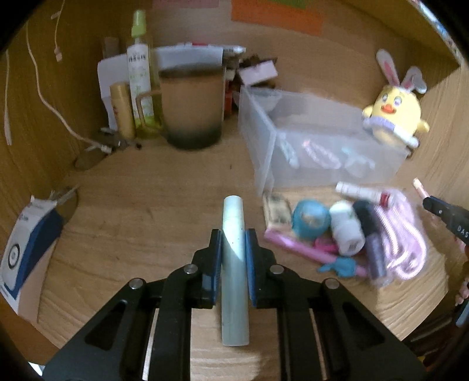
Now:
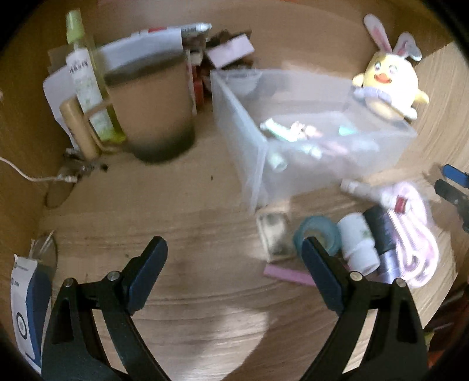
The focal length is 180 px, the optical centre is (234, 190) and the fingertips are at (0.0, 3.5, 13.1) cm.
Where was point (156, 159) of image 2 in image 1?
[185, 147]
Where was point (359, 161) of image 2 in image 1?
[355, 171]
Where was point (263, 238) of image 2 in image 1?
[266, 210]
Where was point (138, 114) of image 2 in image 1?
[182, 105]
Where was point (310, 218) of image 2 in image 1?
[306, 201]
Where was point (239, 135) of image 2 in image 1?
[258, 134]
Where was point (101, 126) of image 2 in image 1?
[144, 110]
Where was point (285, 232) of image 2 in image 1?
[285, 209]
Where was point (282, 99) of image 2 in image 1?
[297, 121]
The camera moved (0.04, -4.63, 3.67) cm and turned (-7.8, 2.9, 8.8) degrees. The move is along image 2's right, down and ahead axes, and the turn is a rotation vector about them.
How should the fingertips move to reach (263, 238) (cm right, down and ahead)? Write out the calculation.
In image 1: (266, 210)
Lens distortion: small
With the camera's turn undone = (266, 210) rotated by (7.8, -2.9, -8.8) degrees = (257, 181)
Shift in y = 181 - 238 = -57 px
Pixels from centre = 181 - 190 = -9 px
Depth = (focal length * move down - pixels from centre * move ahead) / shift = (180 * (-4.63) - (-9) * 3.67) / (-57) = (-833.4 - (-33.03)) / (-57) = -800.37 / (-57) = 14.0 cm
Right of the camera = (x - centre x) * depth / focal length = (263 - 234) * 14.0 / 180 = 2.3 cm
Down from the camera = (y - centre y) * depth / focal length = (238 - 190) * 14.0 / 180 = 3.7 cm
From the fingertips = (right, down, depth) - fingertips = (2.3, 3.7, 14.0) - (0.0, 3.5, 13.1) = (2.3, 0.2, 0.9) cm
Would closing now pinch that exact spot? maybe
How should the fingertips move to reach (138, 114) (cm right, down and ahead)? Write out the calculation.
In image 1: (182, 105)
Lens distortion: noticeable, but triangulation still works here
With the camera's turn undone = (182, 105) rotated by (7.8, -2.9, -8.8) degrees = (152, 82)
Shift in y = 82 - 114 = -32 px
Pixels from centre = 82 - 190 = -108 px
Depth = (focal length * move down - pixels from centre * move ahead) / shift = (180 * (-4.63) - (-108) * 3.67) / (-32) = (-833.4 - (-396.36)) / (-32) = -437.04 / (-32) = 13.7 cm
Right of the camera: about -8.7 cm
Down from the camera: about -6.9 cm
From the fingertips = (right, down, depth) - fingertips = (-8.7, -6.9, 13.7) - (0.0, 3.5, 13.1) = (-8.7, -10.4, 0.6) cm
Would closing now pinch that exact spot? no
